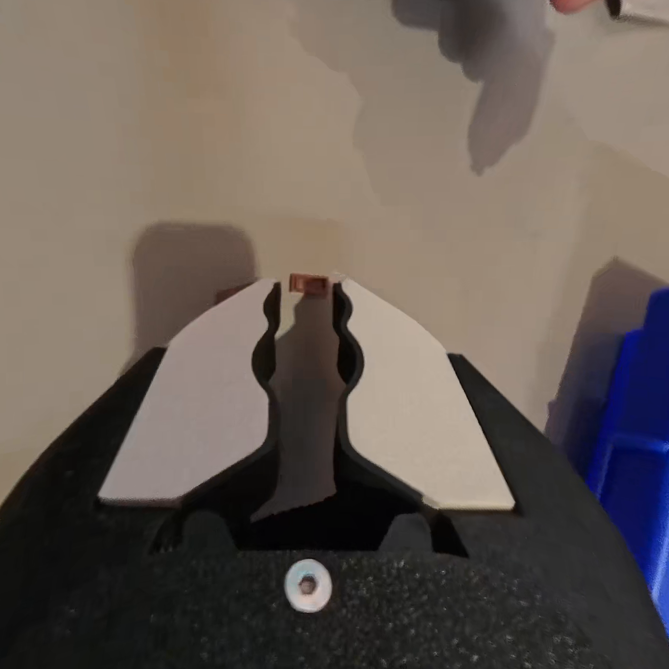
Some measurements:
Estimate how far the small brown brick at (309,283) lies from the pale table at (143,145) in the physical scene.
I get 3.5 inches.
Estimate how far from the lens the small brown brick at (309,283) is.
I'd estimate 6.5 inches.
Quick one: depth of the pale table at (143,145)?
It's roughly 6.0 inches from the lens.
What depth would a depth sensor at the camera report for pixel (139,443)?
Pixel (139,443) sits about 2.8 inches away.
